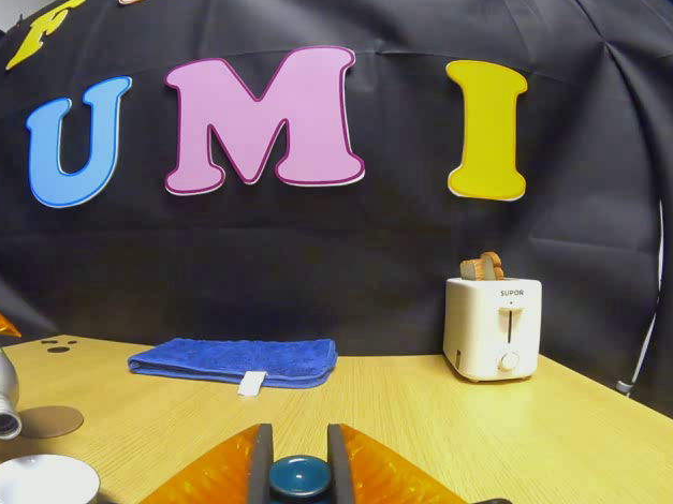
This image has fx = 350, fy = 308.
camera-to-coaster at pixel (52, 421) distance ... 26.0cm
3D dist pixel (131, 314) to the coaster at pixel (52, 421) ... 44.8cm
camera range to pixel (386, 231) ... 64.0cm
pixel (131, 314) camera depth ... 68.3cm
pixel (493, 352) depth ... 44.3cm
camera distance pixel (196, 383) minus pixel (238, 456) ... 39.1cm
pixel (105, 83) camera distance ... 58.2cm
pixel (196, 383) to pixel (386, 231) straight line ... 45.5cm
